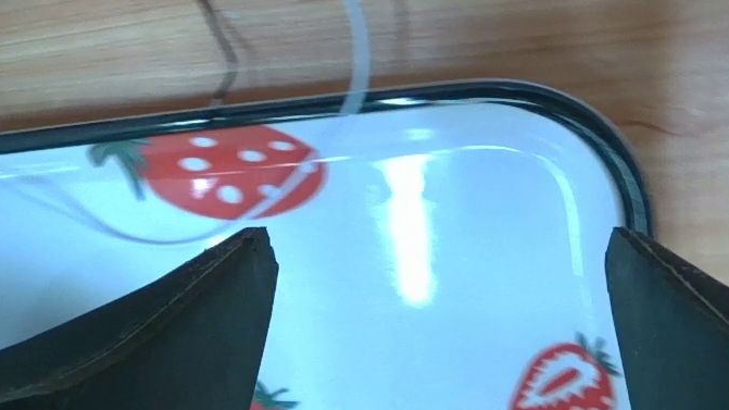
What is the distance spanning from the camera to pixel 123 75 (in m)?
0.242

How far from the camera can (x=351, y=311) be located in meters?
0.246

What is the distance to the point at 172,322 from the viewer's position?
0.319ft

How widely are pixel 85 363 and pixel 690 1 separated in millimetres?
170

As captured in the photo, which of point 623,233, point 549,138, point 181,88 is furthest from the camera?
point 181,88

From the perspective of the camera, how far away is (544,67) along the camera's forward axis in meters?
0.198

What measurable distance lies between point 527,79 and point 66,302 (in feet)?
0.642

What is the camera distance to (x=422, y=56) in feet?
0.682

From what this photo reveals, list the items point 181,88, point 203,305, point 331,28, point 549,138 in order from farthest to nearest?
point 181,88, point 331,28, point 549,138, point 203,305

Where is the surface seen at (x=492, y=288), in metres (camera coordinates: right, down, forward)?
(0.042, 0.027, 0.226)

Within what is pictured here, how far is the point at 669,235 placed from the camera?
204mm

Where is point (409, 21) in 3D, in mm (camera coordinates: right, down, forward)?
(14, -55, 205)

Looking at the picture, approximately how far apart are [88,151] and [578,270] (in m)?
0.164

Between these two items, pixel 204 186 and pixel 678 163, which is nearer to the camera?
pixel 678 163

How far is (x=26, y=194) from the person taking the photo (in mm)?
269

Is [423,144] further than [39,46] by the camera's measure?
No

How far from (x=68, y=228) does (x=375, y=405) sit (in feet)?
0.424

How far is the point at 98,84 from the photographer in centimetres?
24.6

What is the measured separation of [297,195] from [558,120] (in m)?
0.091

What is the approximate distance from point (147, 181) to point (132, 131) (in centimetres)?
2.5

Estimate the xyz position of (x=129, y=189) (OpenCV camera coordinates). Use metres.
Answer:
(-0.081, -0.006, 0.255)

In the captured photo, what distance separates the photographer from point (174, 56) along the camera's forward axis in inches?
9.19

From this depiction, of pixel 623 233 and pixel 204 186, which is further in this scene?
pixel 204 186
